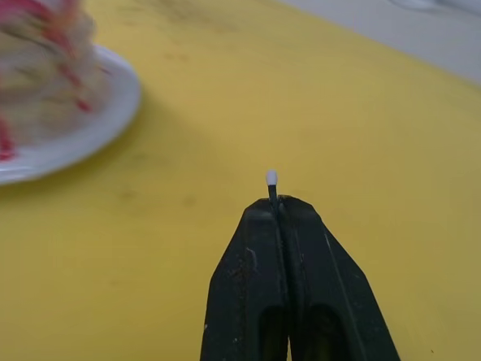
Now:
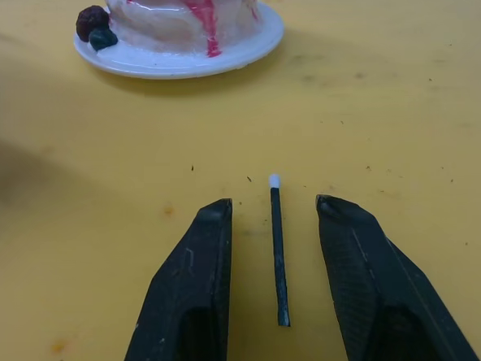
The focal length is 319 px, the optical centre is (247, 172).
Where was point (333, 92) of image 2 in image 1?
[140, 222]
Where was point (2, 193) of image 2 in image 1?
out of view
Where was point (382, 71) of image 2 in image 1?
[220, 195]
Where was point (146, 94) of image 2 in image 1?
out of view
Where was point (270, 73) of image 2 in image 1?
[88, 178]
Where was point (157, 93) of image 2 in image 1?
out of view
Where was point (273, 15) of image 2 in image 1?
[119, 100]
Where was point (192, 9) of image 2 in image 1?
out of view
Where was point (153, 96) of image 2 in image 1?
out of view
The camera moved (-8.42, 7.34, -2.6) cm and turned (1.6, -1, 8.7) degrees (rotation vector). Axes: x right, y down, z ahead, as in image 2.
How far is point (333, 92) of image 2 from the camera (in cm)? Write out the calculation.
Match in image 1: (140, 222)
Lens distortion: small
With the camera's turn undone = (140, 222) rotated by (-1.6, 1, -8.7) degrees = (155, 246)
Shift in x = 155 - 333 = -178 px
Pixels from centre = 155 - 247 = -92 px
Depth = (focal length × move right - pixels from centre × move ahead) / shift = (319 × (-8.42) - (-92) × (-2.6)) / (-178) = (-2685.98 - 239.2) / (-178) = -2925.18 / (-178) = 16.4 cm
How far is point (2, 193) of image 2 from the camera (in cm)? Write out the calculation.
Match in image 1: out of view, so can't triangulate
Depth by eye ≈ 11.6 cm
